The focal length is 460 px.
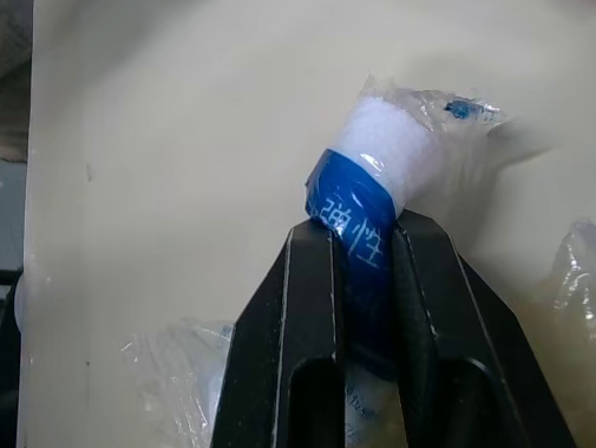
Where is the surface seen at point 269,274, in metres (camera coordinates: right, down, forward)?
(-0.005, 0.008, 0.078)

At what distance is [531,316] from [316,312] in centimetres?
4.6

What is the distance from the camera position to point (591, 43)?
3.95 inches

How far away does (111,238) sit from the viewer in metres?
0.148

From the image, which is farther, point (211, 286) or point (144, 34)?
point (144, 34)

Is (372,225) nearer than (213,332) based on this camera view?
Yes

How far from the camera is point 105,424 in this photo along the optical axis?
12.5 cm

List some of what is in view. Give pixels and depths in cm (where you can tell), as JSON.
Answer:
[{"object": "blue-and-white bandage roll", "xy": [384, 170], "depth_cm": 8.3}, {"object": "clear packet", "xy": [183, 391]}]

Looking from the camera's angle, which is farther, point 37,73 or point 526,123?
point 37,73

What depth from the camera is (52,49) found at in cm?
19.6

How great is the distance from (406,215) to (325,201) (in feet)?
0.054

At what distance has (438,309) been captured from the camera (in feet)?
0.208

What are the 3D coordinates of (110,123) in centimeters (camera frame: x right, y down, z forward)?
(-6.8, -3.6, 16.5)

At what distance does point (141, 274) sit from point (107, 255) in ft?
0.057

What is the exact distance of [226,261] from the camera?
0.123m

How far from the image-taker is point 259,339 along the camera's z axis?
2.56 inches

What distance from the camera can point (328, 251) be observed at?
0.079m

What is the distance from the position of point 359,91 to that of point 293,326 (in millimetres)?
79
